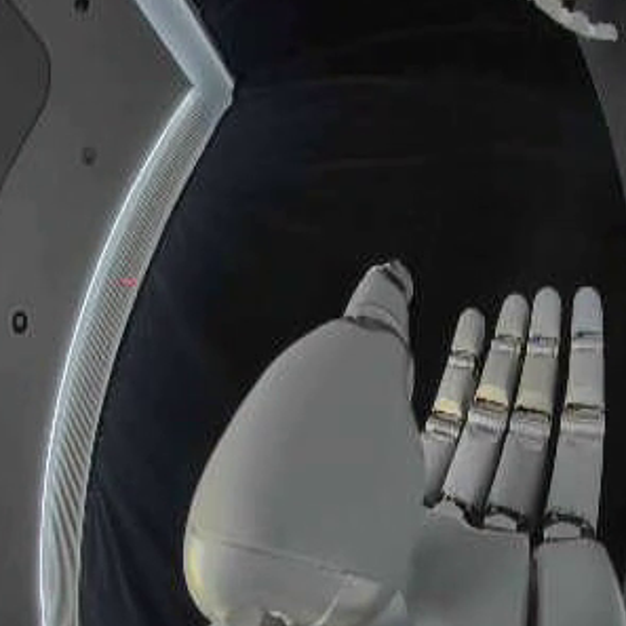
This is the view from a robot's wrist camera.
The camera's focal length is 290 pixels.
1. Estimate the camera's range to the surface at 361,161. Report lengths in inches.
Approximately 35.1 inches.
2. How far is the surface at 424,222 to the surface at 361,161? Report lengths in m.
Approximately 0.308 metres.
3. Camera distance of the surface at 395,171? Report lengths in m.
Approximately 0.821 metres.
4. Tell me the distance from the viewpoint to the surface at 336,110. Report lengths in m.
Approximately 1.074 metres.
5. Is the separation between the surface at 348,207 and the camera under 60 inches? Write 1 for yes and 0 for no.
1
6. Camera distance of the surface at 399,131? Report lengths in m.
Approximately 0.888 metres.
